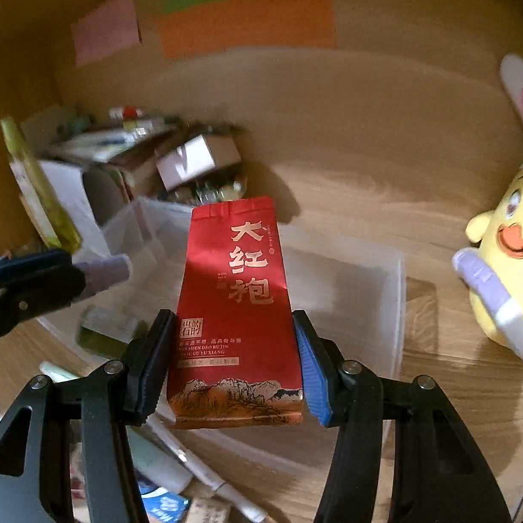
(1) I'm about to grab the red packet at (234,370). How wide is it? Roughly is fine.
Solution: Around 5 cm
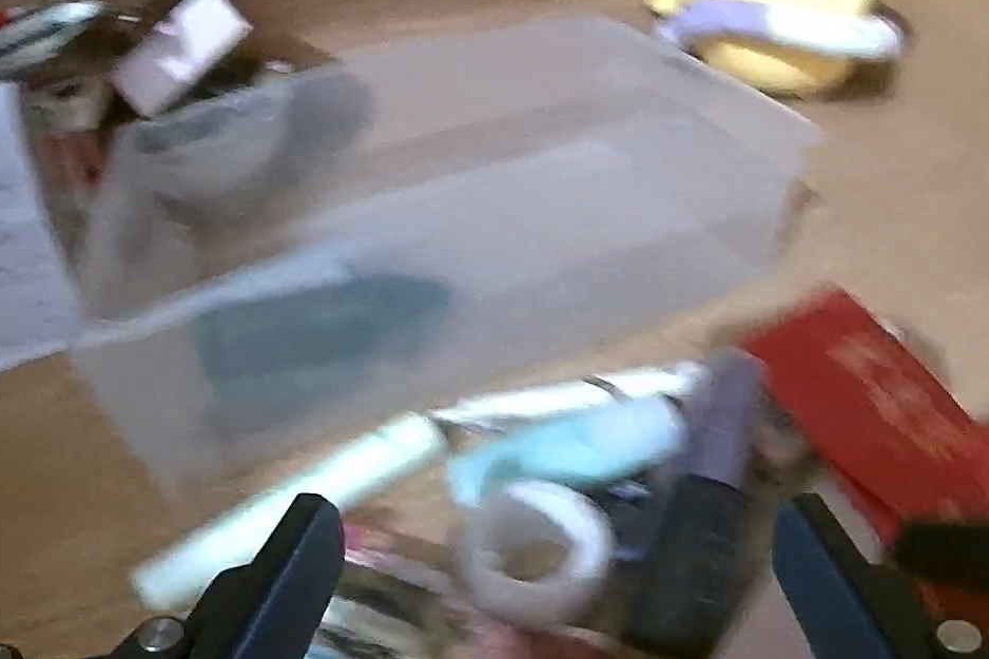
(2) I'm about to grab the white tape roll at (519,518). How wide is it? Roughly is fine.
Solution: Around 4 cm
